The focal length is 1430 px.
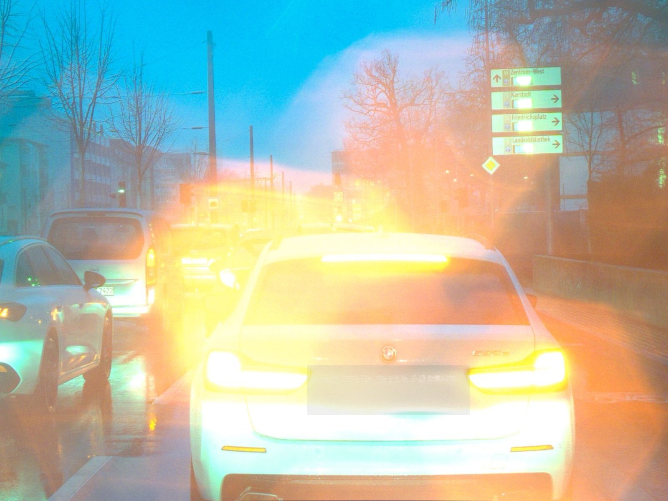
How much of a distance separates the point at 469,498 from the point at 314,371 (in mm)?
851

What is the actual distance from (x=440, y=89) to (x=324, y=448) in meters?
30.3

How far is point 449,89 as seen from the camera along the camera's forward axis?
3589 cm

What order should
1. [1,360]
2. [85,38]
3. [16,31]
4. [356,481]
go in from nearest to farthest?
[356,481] → [1,360] → [16,31] → [85,38]

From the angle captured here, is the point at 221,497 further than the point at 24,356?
No

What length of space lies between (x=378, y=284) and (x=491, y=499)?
40.7 inches

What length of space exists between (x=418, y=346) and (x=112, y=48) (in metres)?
29.2

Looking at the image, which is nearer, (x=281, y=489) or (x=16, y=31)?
(x=281, y=489)

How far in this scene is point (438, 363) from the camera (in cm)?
612

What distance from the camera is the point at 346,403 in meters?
6.12

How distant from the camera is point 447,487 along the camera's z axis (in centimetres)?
607

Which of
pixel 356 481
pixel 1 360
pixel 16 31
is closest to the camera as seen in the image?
pixel 356 481

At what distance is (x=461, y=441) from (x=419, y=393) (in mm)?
270

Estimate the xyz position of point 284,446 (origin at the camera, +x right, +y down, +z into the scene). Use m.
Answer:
(-0.21, 0.83, 6.09)

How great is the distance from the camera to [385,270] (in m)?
6.22

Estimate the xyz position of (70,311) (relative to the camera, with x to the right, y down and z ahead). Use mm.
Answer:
(-2204, 505, 12012)

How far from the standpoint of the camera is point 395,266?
6.33 m

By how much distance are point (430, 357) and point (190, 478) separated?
114 cm

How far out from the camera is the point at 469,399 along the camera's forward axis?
612 cm

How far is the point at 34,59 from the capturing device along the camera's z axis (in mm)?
24644

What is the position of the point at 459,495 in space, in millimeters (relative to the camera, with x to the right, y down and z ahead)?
(530, 1030, 6050)

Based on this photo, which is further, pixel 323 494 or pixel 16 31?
pixel 16 31

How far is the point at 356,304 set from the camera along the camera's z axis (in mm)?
6167
